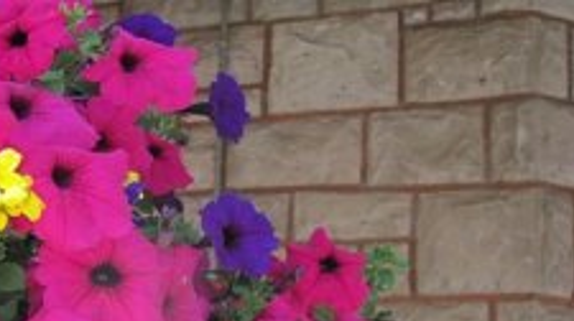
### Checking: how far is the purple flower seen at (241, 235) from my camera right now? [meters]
1.27 meters

